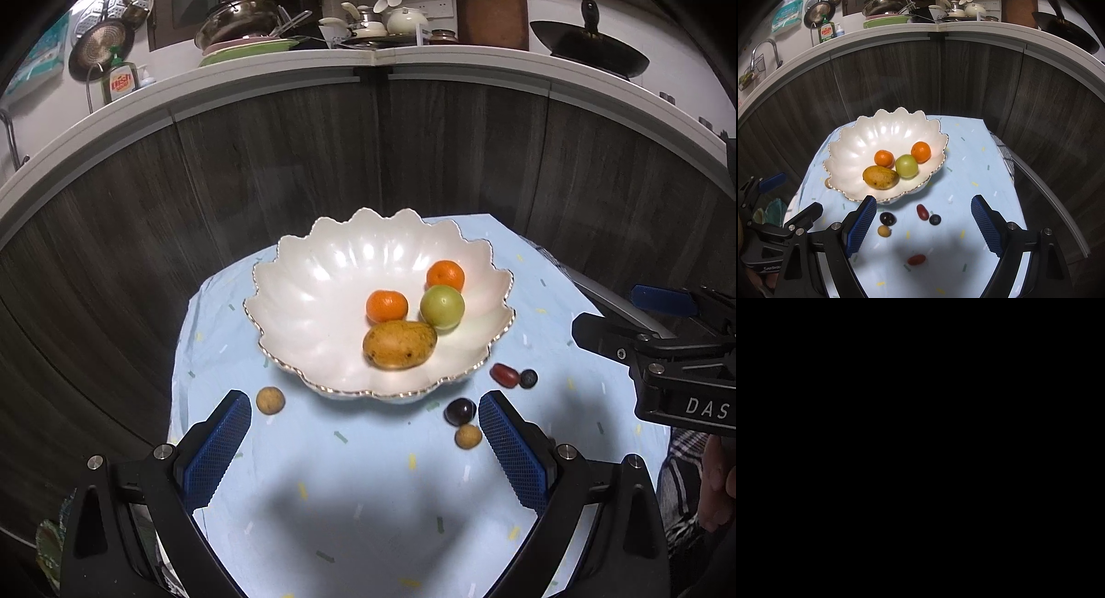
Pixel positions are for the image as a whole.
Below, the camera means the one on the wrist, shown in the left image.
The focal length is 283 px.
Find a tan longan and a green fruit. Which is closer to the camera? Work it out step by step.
Tan longan: at (270, 400), depth ≈ 24.4 cm
Green fruit: at (441, 306), depth ≈ 27.9 cm
Depths: 24.4 < 27.9
Closer to the camera: tan longan
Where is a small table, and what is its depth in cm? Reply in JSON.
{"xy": [323, 506], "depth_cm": 19.1}
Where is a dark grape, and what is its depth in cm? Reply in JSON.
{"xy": [460, 411], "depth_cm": 22.3}
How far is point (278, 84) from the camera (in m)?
0.357
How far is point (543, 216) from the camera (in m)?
0.432
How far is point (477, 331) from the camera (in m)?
0.278
